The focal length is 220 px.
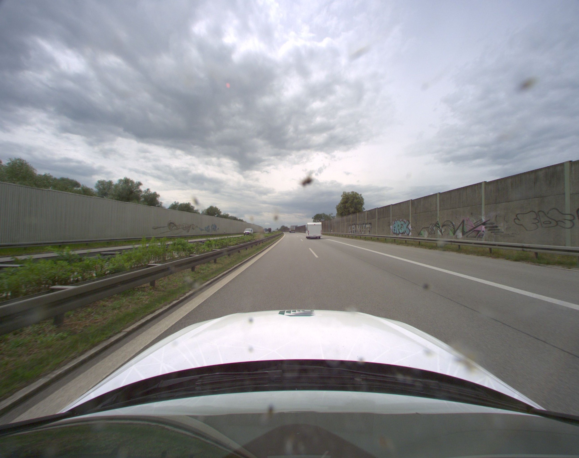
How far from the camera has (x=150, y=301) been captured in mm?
4315

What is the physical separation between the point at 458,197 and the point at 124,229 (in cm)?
3195

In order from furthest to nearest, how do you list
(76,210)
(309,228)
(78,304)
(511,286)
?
(309,228), (76,210), (511,286), (78,304)

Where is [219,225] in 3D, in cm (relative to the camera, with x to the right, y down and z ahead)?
(-1841, -58, 5399)

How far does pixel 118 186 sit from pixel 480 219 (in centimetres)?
7538

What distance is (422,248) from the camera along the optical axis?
1491 cm

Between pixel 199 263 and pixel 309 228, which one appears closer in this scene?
pixel 199 263

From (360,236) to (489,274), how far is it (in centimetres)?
2454

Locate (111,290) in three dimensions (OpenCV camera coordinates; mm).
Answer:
(-2967, 1007, 3532)

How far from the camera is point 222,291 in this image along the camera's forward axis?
551 centimetres

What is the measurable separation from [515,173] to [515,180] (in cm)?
41

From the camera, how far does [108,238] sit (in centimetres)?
2217

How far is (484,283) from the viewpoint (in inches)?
224

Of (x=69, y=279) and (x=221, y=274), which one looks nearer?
(x=69, y=279)

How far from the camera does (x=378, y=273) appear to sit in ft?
23.4

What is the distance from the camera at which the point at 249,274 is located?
7660 millimetres

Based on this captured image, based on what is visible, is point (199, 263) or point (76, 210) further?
point (76, 210)

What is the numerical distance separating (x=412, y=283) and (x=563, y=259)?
25.8 feet

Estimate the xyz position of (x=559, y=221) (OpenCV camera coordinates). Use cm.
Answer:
(1202, -29, 978)

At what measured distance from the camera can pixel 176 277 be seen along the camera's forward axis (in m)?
6.17

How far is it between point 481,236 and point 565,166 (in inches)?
207

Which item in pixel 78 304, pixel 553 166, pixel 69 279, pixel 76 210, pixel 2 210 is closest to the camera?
pixel 78 304

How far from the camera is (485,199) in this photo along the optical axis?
13437 mm
